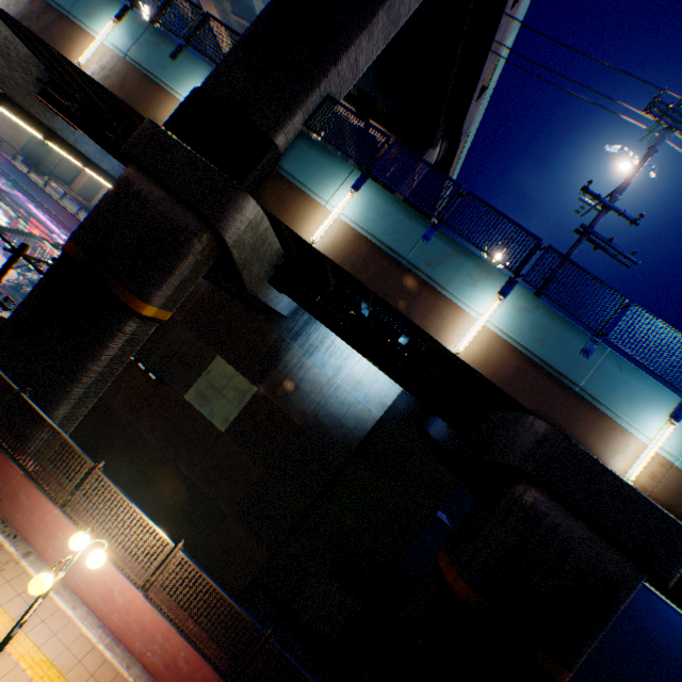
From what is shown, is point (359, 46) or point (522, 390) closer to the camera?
point (522, 390)

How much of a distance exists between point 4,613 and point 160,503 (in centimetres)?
1346

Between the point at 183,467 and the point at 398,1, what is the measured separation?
21.4 meters

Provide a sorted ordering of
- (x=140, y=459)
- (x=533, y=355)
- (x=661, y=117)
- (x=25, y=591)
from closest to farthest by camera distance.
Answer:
(x=25, y=591), (x=533, y=355), (x=661, y=117), (x=140, y=459)

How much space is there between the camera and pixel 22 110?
53.7ft

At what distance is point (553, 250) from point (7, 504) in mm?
14332

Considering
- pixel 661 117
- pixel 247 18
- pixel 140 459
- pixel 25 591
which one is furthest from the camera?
pixel 247 18

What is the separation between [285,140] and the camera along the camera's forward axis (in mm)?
9859

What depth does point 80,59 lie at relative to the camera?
11.2 metres

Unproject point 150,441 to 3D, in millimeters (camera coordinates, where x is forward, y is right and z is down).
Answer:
(18859, -10520, 5569)

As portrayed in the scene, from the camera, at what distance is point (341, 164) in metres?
9.96

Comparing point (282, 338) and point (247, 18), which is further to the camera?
point (247, 18)

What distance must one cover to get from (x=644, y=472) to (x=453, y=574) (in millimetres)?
5384

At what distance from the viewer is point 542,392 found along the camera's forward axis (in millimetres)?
8875

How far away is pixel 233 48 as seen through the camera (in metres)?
9.97

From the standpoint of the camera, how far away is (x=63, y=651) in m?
6.26

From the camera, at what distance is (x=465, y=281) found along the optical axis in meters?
9.30

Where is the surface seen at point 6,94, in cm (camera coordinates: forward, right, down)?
(1451, -1421, -1050)

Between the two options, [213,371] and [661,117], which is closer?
[661,117]

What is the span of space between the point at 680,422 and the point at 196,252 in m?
13.4

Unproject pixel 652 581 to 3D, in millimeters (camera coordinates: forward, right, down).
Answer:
(7852, 7177, 5533)

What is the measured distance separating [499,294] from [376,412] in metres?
10.3

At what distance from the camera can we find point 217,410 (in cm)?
1867
